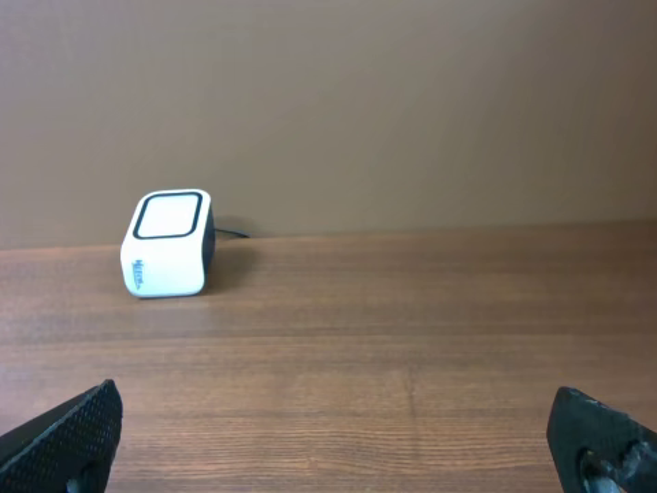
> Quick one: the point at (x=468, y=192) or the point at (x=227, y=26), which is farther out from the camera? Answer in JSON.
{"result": "point at (x=468, y=192)"}
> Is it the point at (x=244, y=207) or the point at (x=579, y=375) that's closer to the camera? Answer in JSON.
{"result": "point at (x=579, y=375)"}
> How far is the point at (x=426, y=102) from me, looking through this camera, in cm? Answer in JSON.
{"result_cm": 55.9}
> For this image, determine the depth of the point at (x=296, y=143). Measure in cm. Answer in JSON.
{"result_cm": 58.3}
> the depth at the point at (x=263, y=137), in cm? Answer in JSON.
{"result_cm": 58.0}
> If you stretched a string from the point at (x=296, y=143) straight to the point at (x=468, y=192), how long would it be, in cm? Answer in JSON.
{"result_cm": 24.5}
